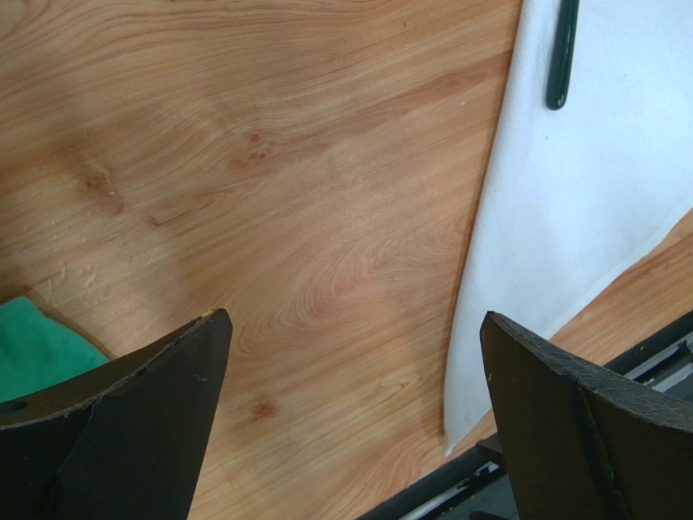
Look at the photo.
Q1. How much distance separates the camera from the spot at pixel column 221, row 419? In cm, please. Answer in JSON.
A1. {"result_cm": 30.8}

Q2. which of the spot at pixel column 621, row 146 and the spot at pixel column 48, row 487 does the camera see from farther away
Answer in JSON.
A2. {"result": "spot at pixel column 621, row 146"}

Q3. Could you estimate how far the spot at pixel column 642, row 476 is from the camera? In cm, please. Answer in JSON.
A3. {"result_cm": 6.4}

